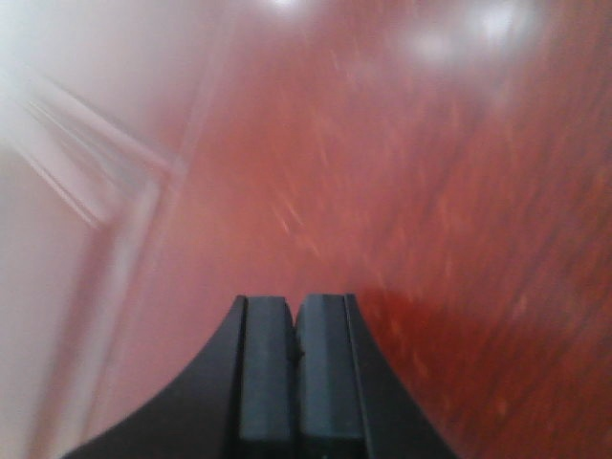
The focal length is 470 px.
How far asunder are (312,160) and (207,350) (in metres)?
0.090

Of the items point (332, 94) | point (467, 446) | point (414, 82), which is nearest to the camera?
point (467, 446)

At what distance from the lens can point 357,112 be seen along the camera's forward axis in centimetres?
14.8

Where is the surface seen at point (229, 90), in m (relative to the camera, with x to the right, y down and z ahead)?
(-0.030, -0.054, 0.217)

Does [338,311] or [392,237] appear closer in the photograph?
[338,311]

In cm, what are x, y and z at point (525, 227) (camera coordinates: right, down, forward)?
(5.0, 0.4, 10.3)

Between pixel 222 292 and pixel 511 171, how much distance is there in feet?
0.447

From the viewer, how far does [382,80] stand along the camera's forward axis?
0.141 m

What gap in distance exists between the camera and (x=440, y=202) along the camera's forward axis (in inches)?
4.75

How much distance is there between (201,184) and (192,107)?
43 mm

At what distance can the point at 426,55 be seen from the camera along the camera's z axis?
127mm

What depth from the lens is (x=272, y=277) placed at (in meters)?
0.177

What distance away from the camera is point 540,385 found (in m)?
0.099

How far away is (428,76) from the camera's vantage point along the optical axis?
0.417 feet

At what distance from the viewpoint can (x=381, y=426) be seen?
6.6 cm

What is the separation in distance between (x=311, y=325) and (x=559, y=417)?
0.173 feet

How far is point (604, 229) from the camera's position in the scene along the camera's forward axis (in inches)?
3.64

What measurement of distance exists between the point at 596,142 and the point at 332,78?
8.6 cm

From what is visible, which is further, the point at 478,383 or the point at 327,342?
the point at 478,383

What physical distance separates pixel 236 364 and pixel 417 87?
0.292ft

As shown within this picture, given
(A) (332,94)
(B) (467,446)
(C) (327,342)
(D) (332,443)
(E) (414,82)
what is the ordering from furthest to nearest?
1. (A) (332,94)
2. (E) (414,82)
3. (B) (467,446)
4. (C) (327,342)
5. (D) (332,443)

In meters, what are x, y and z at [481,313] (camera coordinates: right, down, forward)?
(0.044, 0.025, 0.111)

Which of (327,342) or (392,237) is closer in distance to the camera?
(327,342)
